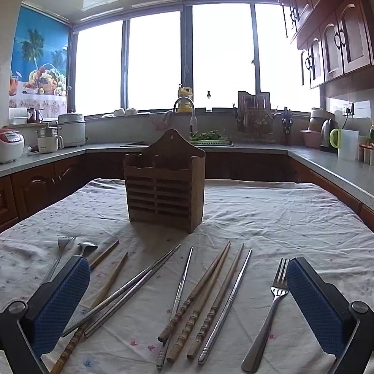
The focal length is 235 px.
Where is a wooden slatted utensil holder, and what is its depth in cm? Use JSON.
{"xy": [164, 187], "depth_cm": 42.8}
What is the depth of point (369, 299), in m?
0.202
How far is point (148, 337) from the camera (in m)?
0.196
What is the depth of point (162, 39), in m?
2.023
